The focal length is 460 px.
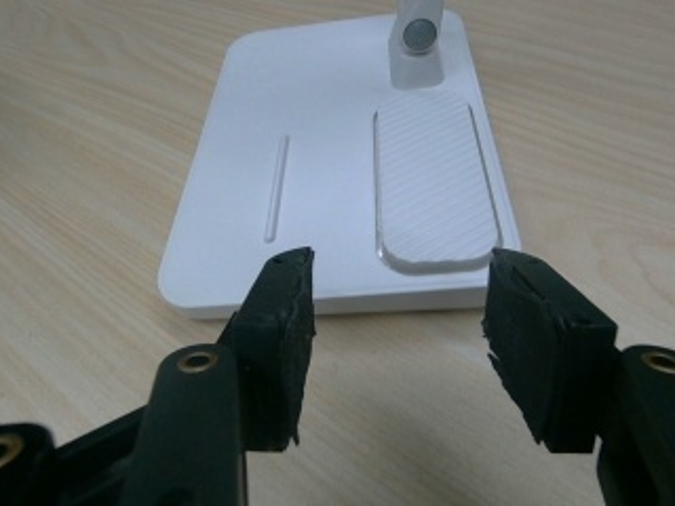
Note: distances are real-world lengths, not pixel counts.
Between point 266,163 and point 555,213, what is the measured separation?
11.4 centimetres

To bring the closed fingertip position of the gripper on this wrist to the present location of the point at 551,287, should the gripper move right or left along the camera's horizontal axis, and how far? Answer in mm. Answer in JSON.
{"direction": "right", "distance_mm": 22}

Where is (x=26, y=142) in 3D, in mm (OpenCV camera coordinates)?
(-154, -55, 234)

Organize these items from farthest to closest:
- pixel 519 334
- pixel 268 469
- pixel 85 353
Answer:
1. pixel 85 353
2. pixel 268 469
3. pixel 519 334

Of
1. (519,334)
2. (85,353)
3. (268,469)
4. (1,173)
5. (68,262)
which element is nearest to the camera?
(519,334)

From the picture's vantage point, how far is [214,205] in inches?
6.87

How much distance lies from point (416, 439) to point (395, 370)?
22 millimetres

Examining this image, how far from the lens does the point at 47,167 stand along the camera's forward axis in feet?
0.72

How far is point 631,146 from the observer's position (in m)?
0.19

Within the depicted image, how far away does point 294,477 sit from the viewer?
12.8cm

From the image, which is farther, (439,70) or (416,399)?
(439,70)

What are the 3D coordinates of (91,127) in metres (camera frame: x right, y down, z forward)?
(-0.123, -0.063, 0.235)

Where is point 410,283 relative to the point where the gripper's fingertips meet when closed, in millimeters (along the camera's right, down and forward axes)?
(8, 1, 29)

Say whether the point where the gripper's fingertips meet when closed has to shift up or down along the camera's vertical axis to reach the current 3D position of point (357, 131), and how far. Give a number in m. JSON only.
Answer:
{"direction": "up", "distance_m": 0.058}

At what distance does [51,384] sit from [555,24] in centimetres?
28.9

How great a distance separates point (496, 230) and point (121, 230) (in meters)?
0.15

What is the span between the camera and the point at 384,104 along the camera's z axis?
0.19 metres

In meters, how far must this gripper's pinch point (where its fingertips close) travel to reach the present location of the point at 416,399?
0.04

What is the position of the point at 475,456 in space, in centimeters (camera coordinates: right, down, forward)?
(3.9, 5.7, 12.5)

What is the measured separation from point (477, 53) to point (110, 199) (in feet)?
0.63

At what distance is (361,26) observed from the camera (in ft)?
0.77

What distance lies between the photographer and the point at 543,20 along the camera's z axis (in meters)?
0.25

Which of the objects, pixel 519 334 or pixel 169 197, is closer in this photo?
pixel 519 334

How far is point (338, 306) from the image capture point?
0.483 feet

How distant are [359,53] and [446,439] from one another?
0.18 metres

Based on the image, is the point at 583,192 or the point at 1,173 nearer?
the point at 583,192

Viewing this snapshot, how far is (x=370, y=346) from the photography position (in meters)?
0.15
